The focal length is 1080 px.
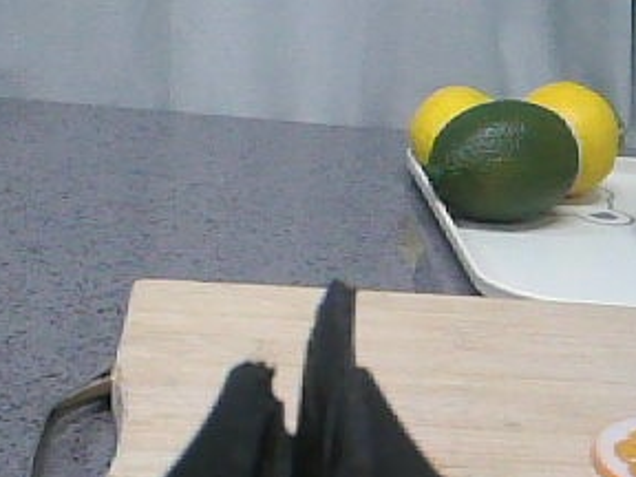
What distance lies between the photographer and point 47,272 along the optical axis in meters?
0.466

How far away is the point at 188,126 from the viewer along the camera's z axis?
74.5cm

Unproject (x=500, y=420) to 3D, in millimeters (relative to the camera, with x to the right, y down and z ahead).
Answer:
(57, 57, 342)

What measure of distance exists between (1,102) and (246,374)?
688 mm

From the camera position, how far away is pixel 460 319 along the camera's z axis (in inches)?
16.36

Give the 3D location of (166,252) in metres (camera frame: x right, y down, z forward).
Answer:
(-0.070, 0.007, 0.504)

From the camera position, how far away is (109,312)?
43.1cm

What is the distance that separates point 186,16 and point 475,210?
0.296m

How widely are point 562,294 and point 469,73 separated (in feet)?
1.088

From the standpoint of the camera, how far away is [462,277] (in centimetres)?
50.5

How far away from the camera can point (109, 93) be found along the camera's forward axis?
2.533ft

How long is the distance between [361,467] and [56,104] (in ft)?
2.336

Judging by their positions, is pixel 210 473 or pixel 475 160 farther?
pixel 475 160

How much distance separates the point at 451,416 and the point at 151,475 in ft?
0.331

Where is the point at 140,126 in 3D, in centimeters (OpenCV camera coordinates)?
(-12.1, -7.6, 73.2)

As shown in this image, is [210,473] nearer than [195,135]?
Yes

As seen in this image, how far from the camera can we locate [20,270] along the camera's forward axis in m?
0.466

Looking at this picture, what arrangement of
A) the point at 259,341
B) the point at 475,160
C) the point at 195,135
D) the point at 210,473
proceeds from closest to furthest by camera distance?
the point at 210,473 < the point at 259,341 < the point at 475,160 < the point at 195,135

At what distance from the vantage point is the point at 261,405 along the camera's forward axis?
11.0 centimetres

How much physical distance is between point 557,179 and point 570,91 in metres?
0.089

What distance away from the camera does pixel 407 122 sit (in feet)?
2.622

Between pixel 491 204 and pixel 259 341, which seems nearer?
pixel 259 341

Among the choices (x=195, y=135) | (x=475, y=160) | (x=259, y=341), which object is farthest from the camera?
(x=195, y=135)
